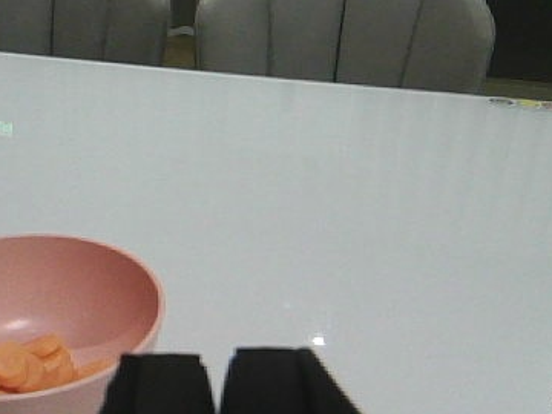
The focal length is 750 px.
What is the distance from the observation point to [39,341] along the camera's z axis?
1.266 feet

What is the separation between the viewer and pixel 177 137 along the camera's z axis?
0.708 metres

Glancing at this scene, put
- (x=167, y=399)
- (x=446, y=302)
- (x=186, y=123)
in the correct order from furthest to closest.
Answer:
(x=186, y=123)
(x=446, y=302)
(x=167, y=399)

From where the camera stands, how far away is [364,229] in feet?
1.876

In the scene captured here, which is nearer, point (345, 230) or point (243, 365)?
point (243, 365)

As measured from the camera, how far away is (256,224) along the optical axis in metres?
0.561

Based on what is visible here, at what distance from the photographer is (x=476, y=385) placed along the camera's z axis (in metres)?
0.418

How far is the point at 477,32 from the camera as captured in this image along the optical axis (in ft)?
3.867

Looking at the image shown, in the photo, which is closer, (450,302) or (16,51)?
(450,302)

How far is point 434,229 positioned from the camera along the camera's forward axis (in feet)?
1.910

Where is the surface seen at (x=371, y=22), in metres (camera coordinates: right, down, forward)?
(0.158, -0.308, 1.283)

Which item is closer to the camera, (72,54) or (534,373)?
(534,373)

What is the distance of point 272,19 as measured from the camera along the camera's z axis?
1.280m

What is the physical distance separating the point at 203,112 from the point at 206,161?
130 millimetres

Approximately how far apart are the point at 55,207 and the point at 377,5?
0.859 metres

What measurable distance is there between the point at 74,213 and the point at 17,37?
3.044ft

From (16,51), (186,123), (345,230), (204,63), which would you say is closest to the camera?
(345,230)

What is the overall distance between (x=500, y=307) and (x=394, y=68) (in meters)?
0.844

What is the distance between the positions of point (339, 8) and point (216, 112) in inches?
23.53

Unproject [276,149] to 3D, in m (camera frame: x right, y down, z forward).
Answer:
(0.001, -0.053, 0.701)

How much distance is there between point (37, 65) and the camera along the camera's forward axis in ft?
2.899

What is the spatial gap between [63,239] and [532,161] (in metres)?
0.476

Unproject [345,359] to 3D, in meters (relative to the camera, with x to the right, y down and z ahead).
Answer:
(0.038, 0.084, 0.425)
